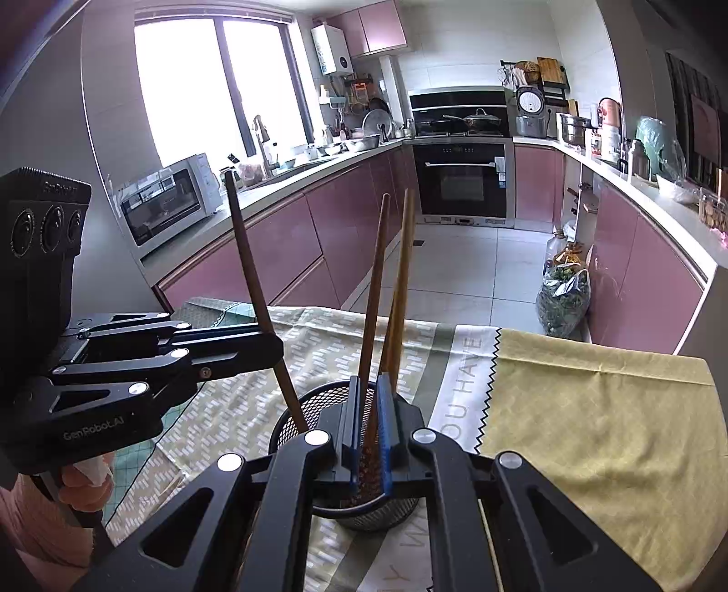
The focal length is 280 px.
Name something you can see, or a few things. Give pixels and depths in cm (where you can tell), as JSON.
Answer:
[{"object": "reddish-brown chopstick", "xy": [375, 282]}, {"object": "patterned cloth", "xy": [591, 432], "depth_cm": 17.6}]

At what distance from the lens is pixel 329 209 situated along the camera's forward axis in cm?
127.0

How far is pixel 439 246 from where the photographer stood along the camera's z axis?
201.9 cm

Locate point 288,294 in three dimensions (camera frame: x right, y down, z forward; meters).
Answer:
(-0.305, -0.082, 1.086)

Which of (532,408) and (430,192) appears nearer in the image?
(532,408)

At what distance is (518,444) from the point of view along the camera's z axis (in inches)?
7.76

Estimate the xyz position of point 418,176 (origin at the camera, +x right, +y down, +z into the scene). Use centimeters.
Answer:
(44.8, -115.9, 210.9)

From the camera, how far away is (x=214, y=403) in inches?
11.90

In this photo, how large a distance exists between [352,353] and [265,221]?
786 millimetres

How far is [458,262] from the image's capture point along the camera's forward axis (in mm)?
1807

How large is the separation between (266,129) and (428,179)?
4.616ft

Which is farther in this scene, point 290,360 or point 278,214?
point 278,214

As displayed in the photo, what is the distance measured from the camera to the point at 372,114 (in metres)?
1.808

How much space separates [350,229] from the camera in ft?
4.858

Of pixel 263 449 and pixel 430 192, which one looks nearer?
pixel 263 449

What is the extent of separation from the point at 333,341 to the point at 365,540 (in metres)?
0.236

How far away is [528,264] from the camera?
5.332ft

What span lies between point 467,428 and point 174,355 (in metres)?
0.230
